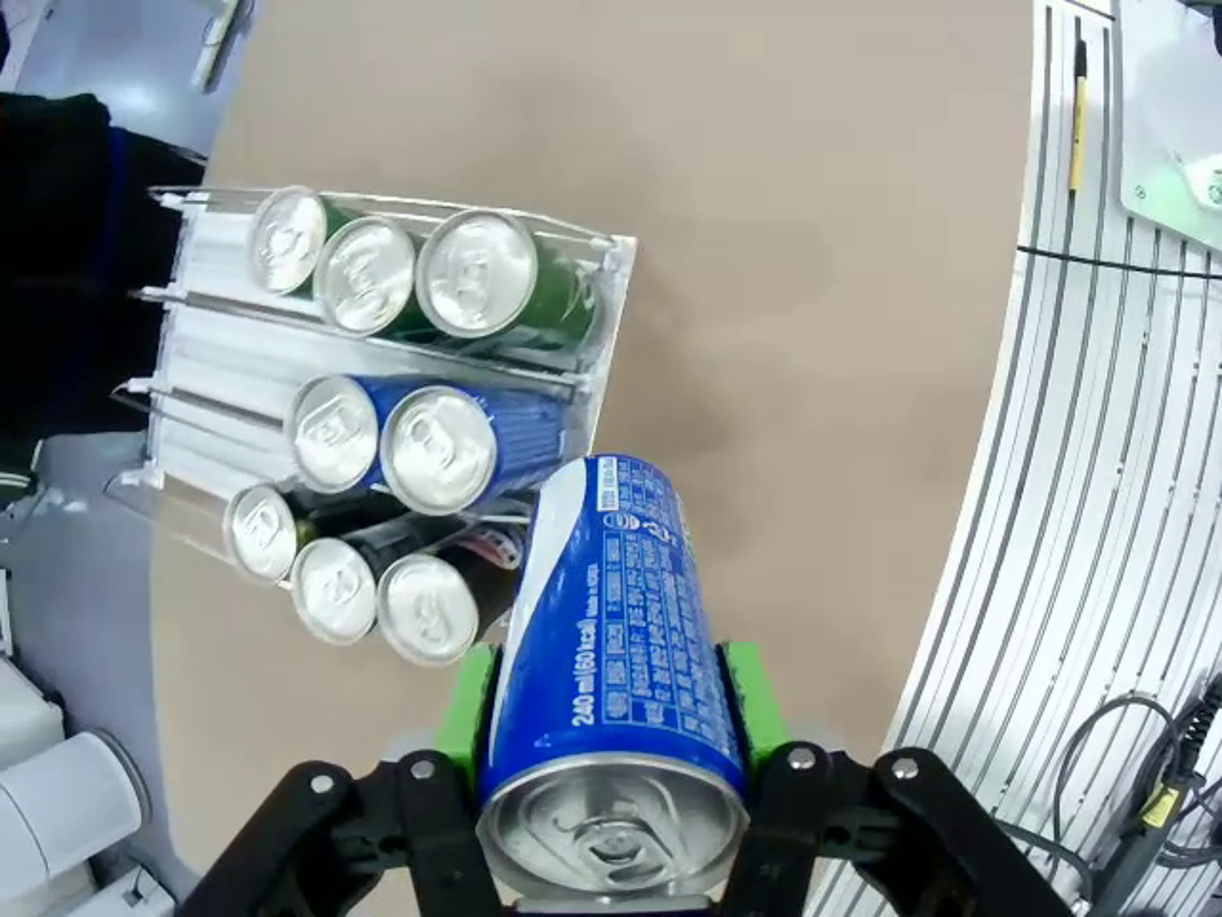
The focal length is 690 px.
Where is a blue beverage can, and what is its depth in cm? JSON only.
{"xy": [337, 415], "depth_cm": 28.4}
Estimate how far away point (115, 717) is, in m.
1.758
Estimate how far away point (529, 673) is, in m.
0.119
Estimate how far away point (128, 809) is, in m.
1.676
